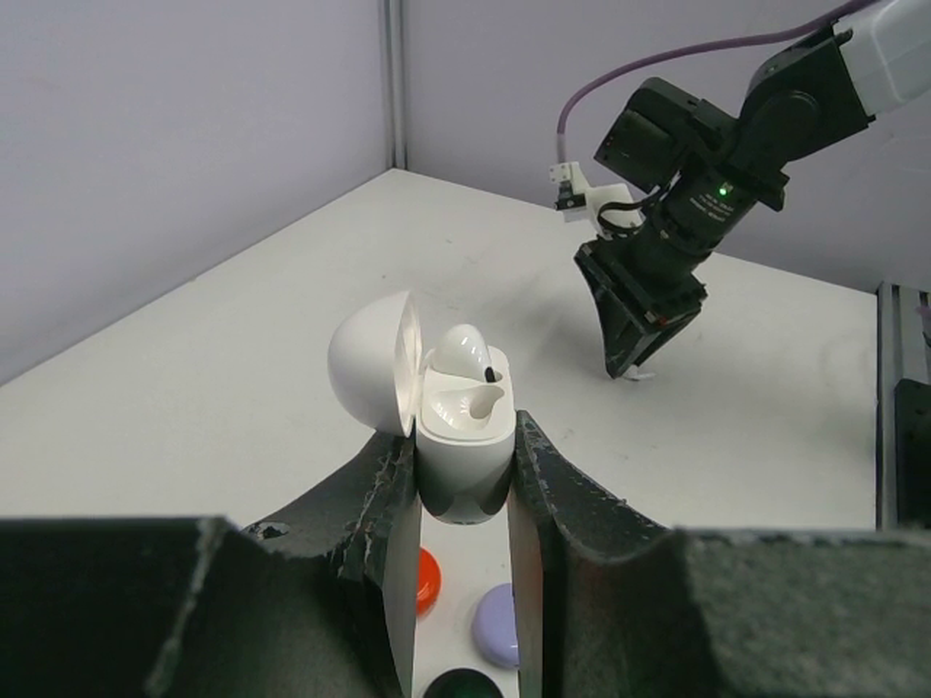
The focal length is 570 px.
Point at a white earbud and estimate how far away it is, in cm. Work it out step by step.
Location: (460, 355)
Opposite edges: (461, 375), (472, 325)
Span in pixels = sqrt((472 - 461)^2 + (375 - 325)^2) = 51 px
Real span: about 1.3 cm
Distance from the camera = focal length * real span / span in pixels = 570 * 1.3 / 51 = 14.5 cm
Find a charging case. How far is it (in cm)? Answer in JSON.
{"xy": [460, 420], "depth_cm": 12.0}
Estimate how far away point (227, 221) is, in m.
0.697
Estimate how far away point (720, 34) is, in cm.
65.4
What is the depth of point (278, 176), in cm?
74.7
